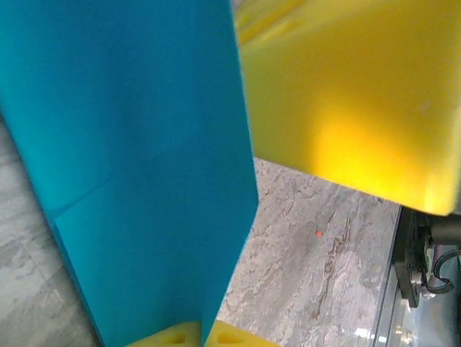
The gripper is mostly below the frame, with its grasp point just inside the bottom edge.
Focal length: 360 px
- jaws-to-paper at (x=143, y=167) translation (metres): 0.01 left, 0.05 up and 0.00 forward
